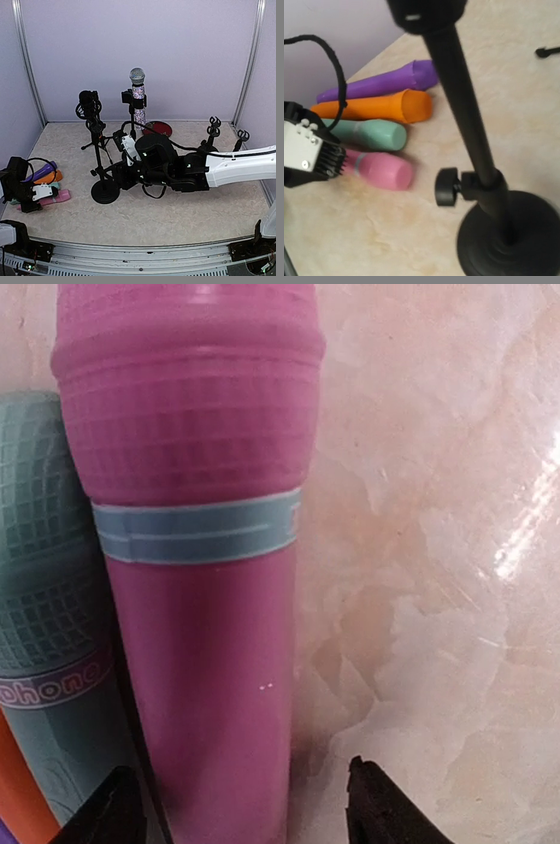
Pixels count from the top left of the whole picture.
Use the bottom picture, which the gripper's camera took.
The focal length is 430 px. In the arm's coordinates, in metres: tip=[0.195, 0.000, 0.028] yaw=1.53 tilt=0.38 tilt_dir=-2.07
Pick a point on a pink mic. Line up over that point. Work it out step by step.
Pink mic: at (197, 525)
Where the gripper would land: (244, 784)
Error right in the picture ≈ -0.002 m
Error up in the picture ≈ 0.065 m
Picture right, in the arm's axes = (cos(yaw), sin(yaw)) = (cos(1.53), sin(1.53)) = (0.041, 0.999)
Picture up, in the arm's axes = (-sin(yaw), cos(yaw)) = (-0.999, 0.041)
Move = error right * picture right + error up * picture up = -0.002 * (0.041, 0.999) + 0.065 * (-0.999, 0.041) = (-0.065, 0.001) m
Goal = tip + move = (0.195, 0.000) + (-0.065, 0.001) = (0.130, 0.001) m
Distance to move = sqrt((-0.065)^2 + 0.001^2) = 0.065 m
Lined up before the move (within 0.02 m)? 0.065 >= 0.02, so no
